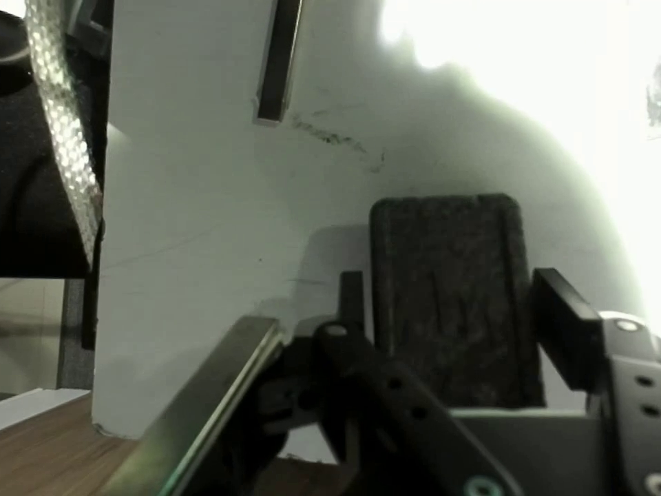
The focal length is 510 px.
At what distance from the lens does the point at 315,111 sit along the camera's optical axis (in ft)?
0.696

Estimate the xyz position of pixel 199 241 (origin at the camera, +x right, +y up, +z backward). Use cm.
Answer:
(-5.5, 0.3, -21.9)

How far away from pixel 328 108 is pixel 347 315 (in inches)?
4.38

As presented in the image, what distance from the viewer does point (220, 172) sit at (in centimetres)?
21.9

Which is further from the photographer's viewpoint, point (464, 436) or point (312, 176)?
point (312, 176)

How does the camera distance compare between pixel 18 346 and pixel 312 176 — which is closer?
pixel 312 176

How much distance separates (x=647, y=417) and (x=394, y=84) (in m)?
0.159

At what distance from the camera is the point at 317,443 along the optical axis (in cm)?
20.4

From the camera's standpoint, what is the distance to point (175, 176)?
0.222 metres

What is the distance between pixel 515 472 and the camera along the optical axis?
0.081m

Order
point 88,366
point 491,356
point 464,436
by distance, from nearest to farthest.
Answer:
point 464,436 < point 491,356 < point 88,366

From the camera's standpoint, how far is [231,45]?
8.66 inches

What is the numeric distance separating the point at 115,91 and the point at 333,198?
0.356 ft

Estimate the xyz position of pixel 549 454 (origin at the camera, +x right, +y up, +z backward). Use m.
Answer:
(0.038, -0.035, -0.084)

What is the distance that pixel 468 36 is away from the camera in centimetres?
20.3

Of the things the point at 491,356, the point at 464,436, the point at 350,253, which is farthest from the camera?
the point at 350,253

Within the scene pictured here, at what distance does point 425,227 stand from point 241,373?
8.6 centimetres

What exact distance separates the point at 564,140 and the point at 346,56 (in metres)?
0.095

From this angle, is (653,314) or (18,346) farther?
(18,346)

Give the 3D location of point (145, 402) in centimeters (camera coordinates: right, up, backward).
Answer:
(-7.8, -6.6, -22.1)

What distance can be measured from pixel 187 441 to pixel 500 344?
10.0 cm

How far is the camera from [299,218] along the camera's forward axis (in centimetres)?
21.2

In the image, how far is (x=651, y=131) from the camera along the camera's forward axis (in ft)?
0.618
